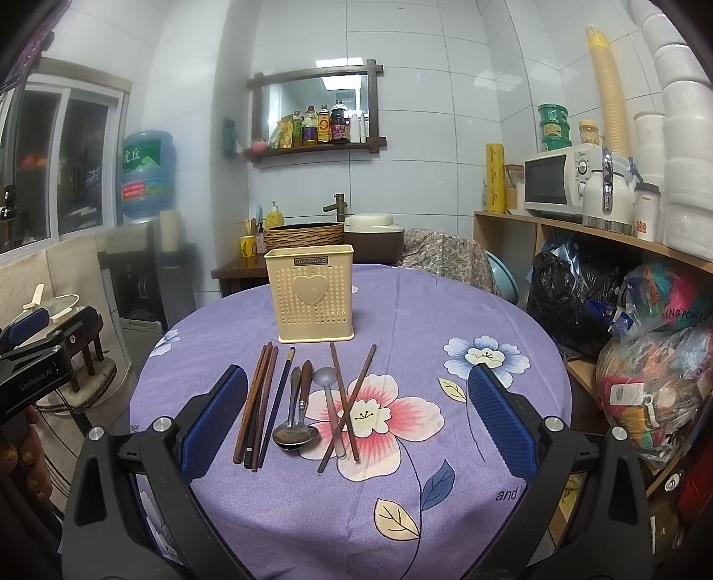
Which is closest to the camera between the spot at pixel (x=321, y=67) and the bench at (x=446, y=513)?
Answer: bench at (x=446, y=513)
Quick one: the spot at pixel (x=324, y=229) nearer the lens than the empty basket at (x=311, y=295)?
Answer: Nope.
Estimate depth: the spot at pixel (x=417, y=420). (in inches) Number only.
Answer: 11
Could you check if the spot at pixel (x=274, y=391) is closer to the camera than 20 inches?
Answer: Yep.
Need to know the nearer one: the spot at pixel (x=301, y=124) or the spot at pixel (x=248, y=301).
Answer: spot at pixel (x=248, y=301)
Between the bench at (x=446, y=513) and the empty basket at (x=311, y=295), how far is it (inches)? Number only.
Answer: 14
